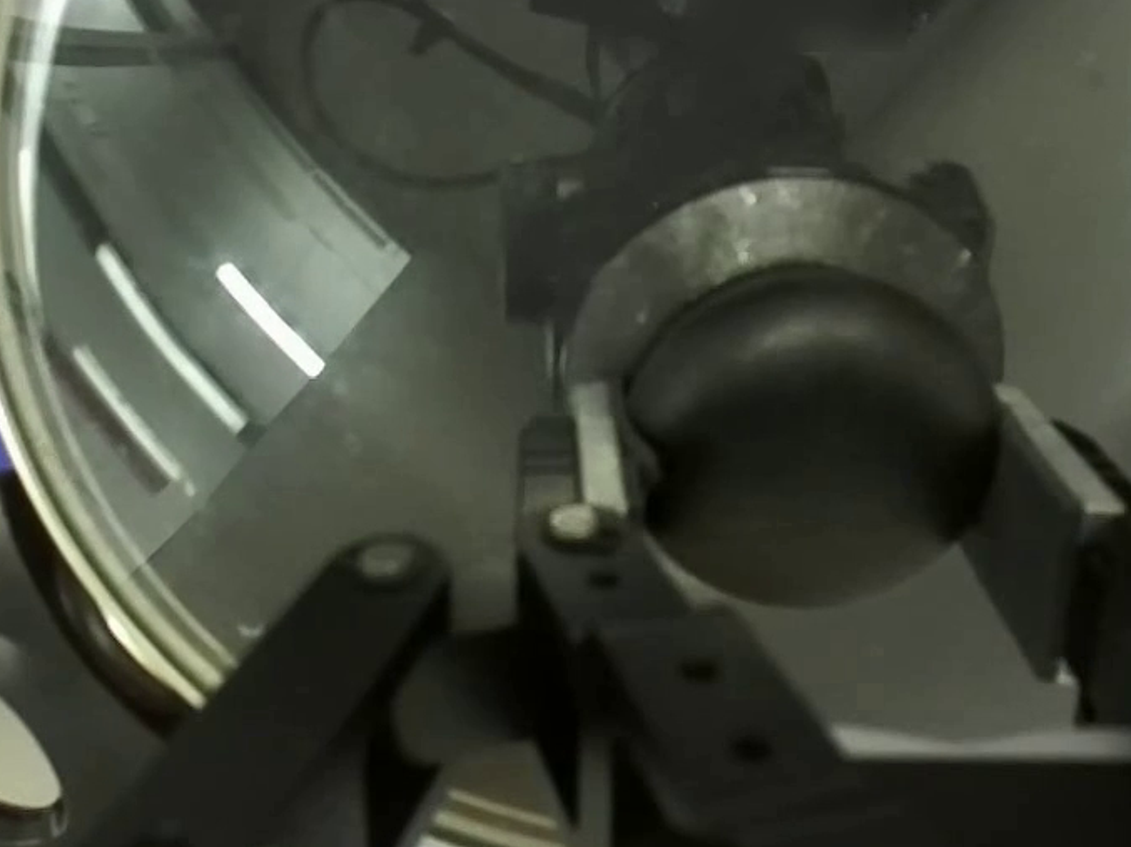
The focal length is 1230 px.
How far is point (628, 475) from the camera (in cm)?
14.2
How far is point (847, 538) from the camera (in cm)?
15.6
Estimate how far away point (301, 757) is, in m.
0.09
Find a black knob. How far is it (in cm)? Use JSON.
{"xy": [814, 423], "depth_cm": 15.0}
